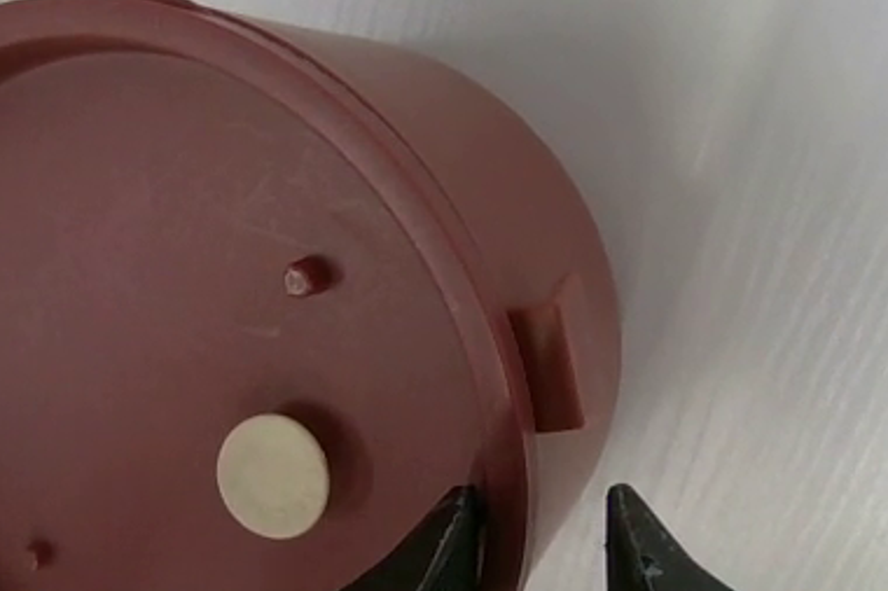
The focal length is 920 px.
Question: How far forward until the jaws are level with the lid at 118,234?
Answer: About 3.7 cm, forward only.

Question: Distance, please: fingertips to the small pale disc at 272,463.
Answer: Roughly 4.5 cm.

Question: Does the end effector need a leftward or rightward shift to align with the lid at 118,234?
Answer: Left, no doubt.

